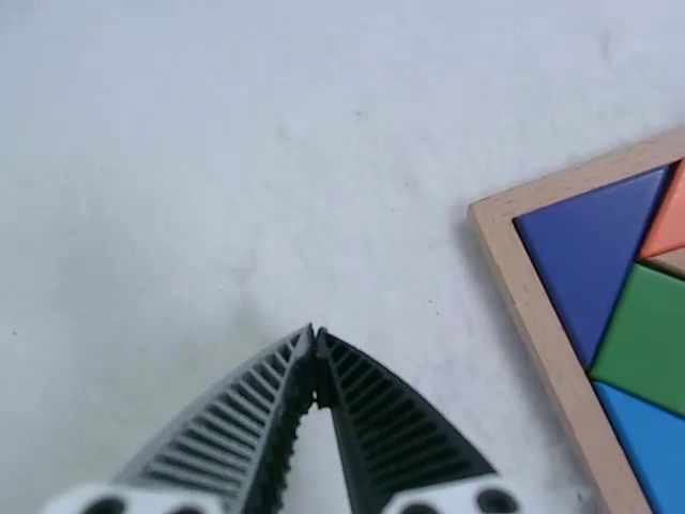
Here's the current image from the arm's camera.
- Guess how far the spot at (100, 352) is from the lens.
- Approximately 162 millimetres
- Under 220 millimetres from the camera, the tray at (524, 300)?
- Yes
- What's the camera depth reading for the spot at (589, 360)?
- Approximately 133 millimetres
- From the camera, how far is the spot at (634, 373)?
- Approximately 131 millimetres
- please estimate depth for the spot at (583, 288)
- Approximately 135 millimetres
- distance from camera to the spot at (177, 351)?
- Approximately 159 millimetres
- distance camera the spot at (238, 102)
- Approximately 170 millimetres
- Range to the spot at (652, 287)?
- Approximately 133 millimetres
